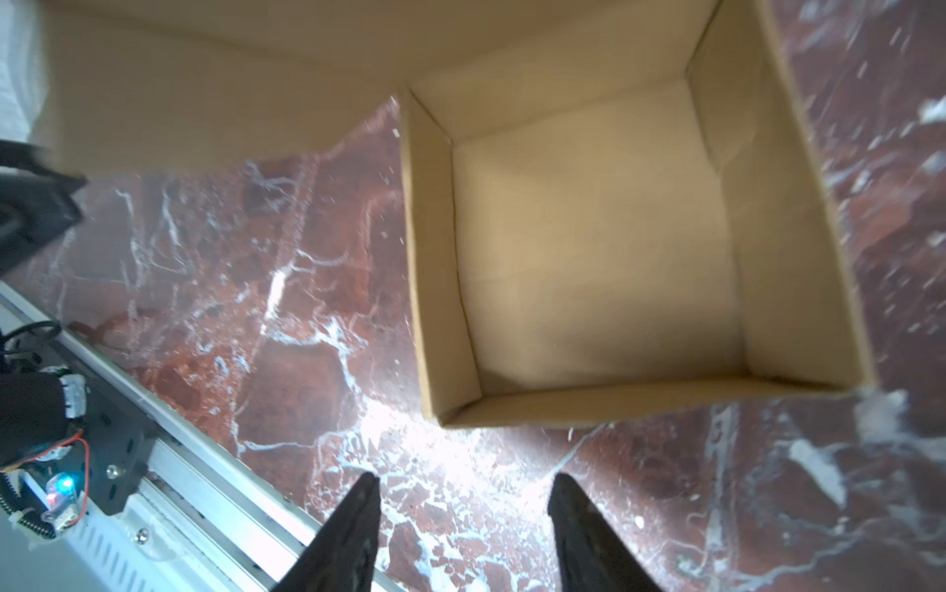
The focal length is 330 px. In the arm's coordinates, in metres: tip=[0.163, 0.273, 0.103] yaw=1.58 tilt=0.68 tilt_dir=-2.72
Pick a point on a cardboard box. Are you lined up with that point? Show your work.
Cardboard box: pixel (628, 272)
Where the gripper would land if lowered vertically: (516, 422)
Gap right in the image ≈ 0.061 m
Gap up in the image ≈ 0.075 m
Image right, in the arm's axes = (cos(yaw), sin(yaw)) = (cos(1.58), sin(1.58)) = (-0.009, 1.000)
Image up, in the arm's axes = (-sin(yaw), cos(yaw)) = (-1.000, -0.009)
Move = gap right * image right + gap up * image up = 0.061 * (-0.009, 1.000) + 0.075 * (-1.000, -0.009) = (-0.076, 0.060) m
New position = tip + move = (0.163, 0.273) + (-0.076, 0.060) = (0.087, 0.333) m
Length of the move = sqrt((-0.076)^2 + 0.060^2) = 0.097 m
Lined up (within 0.02 m)? 0.097 >= 0.02, so no
